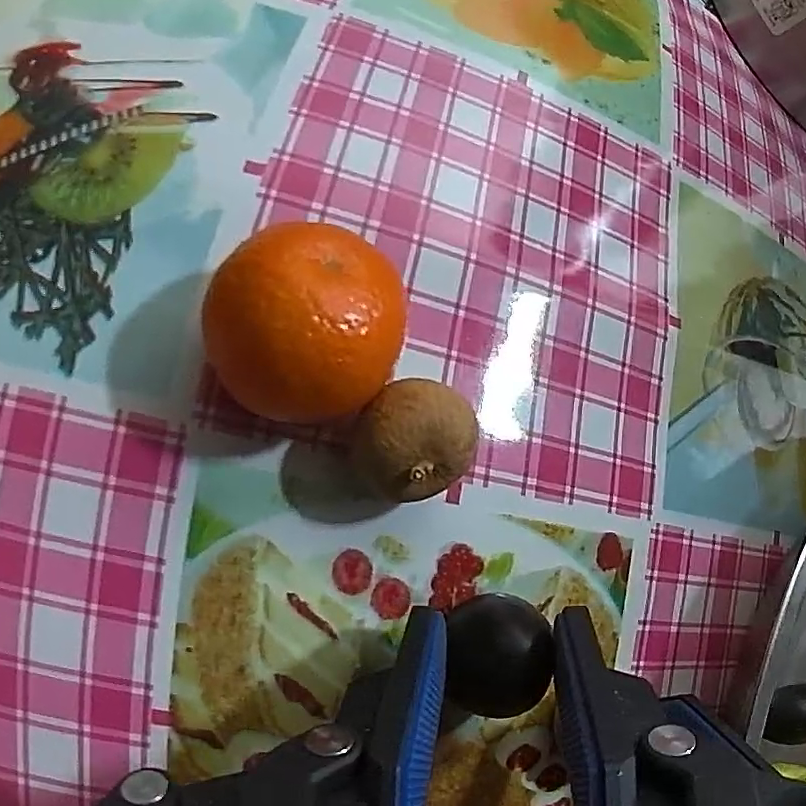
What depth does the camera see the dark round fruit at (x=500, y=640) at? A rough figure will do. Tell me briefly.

In camera coordinates, the dark round fruit at (x=500, y=640) has a depth of 0.12 metres.

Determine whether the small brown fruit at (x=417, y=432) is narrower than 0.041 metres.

yes

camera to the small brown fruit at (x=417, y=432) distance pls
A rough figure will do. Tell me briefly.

The range from the camera to the small brown fruit at (x=417, y=432) is 0.11 metres.

